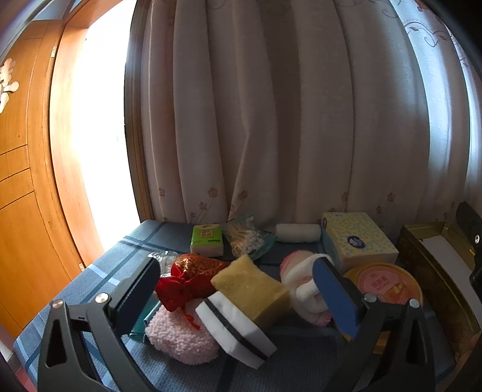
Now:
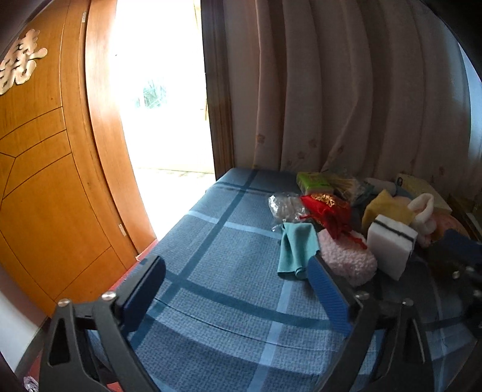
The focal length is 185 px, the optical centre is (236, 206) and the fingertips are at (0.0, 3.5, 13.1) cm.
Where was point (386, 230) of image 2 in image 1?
[212, 316]
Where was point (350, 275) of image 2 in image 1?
[173, 353]
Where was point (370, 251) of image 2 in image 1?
[205, 332]
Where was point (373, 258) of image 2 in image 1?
[207, 342]
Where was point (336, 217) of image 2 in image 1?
[184, 285]
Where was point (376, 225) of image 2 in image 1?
[204, 306]
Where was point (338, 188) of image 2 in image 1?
[231, 243]
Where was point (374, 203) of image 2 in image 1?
[221, 274]
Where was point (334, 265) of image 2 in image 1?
[154, 339]
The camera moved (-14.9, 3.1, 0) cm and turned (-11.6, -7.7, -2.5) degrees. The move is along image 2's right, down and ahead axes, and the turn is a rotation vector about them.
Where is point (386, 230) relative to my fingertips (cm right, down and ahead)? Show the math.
Match in image 1: (212, 316)
Lens distortion: too large to triangulate
Depth ≈ 13.3 cm
Right of the camera ≈ 14.5 cm
Down from the camera ≈ 2.4 cm
Offset = (right, down, depth) - fingertips = (14.5, 2.4, 13.3) - (0.0, 3.5, 13.1) = (14.5, -1.1, 0.2) cm
Between the fingers? no
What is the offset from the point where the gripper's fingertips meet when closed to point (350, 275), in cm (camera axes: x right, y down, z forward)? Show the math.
Match in image 1: (173, 353)
Lens distortion: too large to triangulate
Depth ≈ 14.2 cm
Right of the camera ≈ 10.9 cm
Down from the camera ≈ 6.6 cm
Offset = (right, down, depth) - fingertips = (10.9, 6.6, 14.2) - (0.0, 3.5, 13.1) = (10.9, 3.1, 1.1) cm
Between the fingers? no
